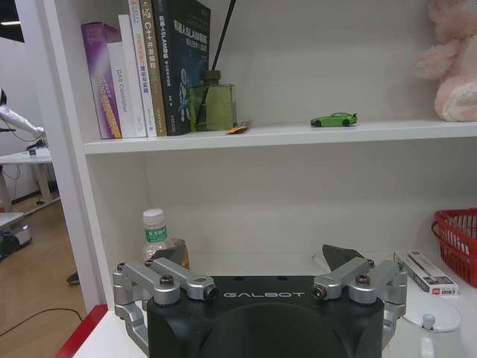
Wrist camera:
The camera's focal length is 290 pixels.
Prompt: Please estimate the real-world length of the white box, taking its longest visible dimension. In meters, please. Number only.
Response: 0.142

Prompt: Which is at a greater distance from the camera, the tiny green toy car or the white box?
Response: white box

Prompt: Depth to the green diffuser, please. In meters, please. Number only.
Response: 0.581

